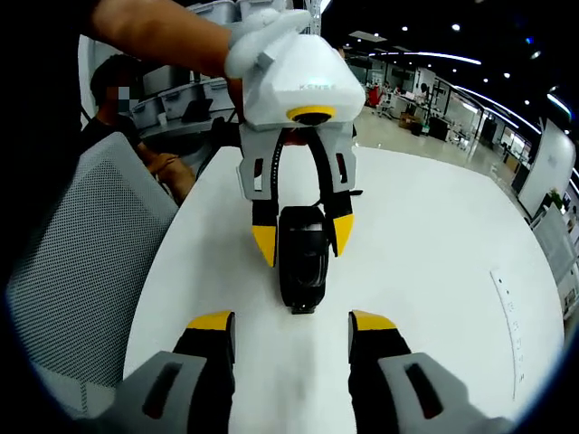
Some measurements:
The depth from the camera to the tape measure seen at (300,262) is 16 centimetres.
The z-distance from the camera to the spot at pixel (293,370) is 14 centimetres.
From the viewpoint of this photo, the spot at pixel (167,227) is 29 centimetres away.
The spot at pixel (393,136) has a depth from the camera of 292 centimetres.
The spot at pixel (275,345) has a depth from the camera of 16 centimetres.
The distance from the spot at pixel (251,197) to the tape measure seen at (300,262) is 7 centimetres.
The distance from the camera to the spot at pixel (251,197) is 15 centimetres.
